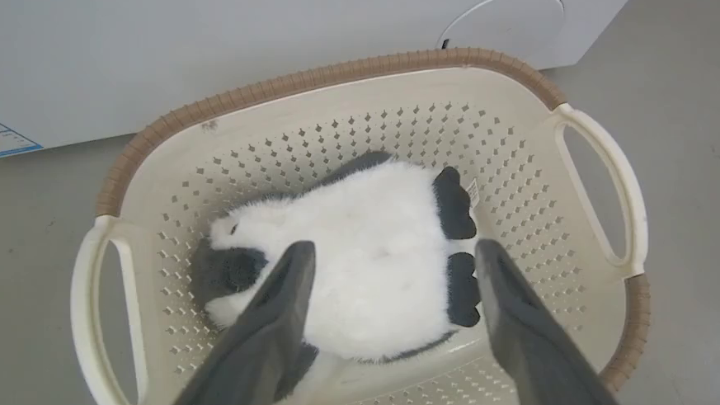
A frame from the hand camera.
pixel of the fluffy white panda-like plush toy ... [374, 273]
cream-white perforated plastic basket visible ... True.
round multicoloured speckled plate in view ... False.
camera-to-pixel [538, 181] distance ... 30.5 centimetres.
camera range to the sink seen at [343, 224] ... No sink in this image.
